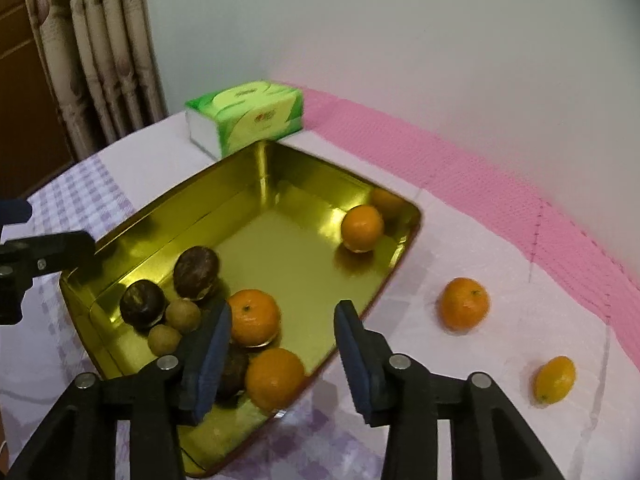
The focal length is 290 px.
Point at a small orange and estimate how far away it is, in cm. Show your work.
Pixel: (362, 225)
Edges: (362, 204), (362, 252)
Apparent size = 252 − 204 = 48 px
True size ≈ 3.8 cm
Distance from the camera = focal length × true size ÷ apparent size = 290 × 3.8 ÷ 48 = 23.0 cm
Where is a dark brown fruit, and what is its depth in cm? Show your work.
Pixel: (196, 267)
Edges: (189, 298), (202, 246)
Apparent size = √((202 − 189)² + (298 − 246)²) = 54 px
True size ≈ 3.9 cm
Distance from the camera = focal length × true size ÷ apparent size = 290 × 3.9 ÷ 54 = 20.9 cm
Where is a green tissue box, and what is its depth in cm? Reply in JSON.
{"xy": [233, 118], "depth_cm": 30.3}
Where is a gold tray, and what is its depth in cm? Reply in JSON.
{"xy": [269, 206], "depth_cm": 27.5}
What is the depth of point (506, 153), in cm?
29.8
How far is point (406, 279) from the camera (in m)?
0.217
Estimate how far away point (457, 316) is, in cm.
17.0
